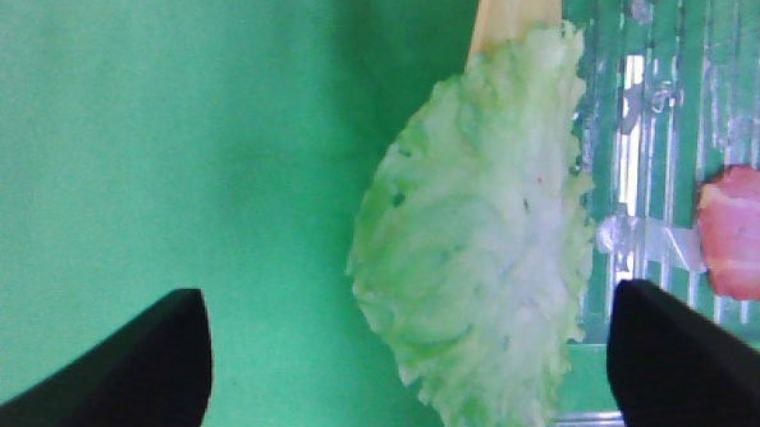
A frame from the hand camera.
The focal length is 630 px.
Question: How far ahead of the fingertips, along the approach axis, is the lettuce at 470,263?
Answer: 4 cm.

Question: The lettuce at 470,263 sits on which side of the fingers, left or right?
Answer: Right.

